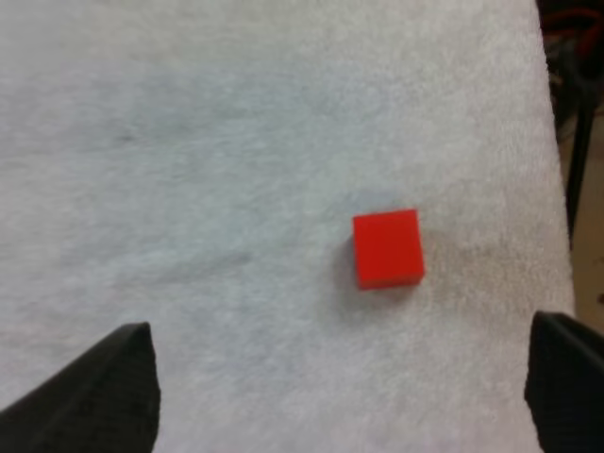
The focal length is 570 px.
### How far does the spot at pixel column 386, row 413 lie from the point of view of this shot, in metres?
0.353 m

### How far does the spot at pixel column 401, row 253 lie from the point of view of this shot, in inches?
13.3 in

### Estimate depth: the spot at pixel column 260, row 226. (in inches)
15.2 in

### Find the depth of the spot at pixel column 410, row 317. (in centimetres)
36.6 cm

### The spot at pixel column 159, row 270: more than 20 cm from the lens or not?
yes

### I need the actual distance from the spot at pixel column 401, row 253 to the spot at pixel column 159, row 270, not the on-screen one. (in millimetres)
161 mm

